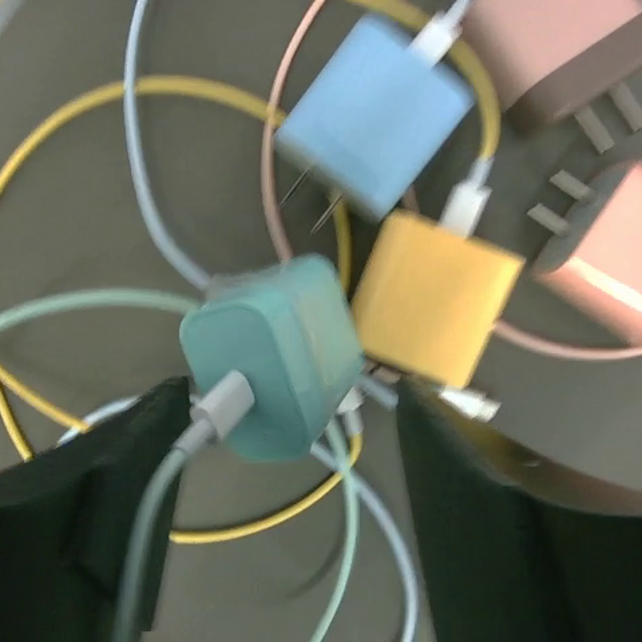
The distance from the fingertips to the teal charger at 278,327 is 33 mm.
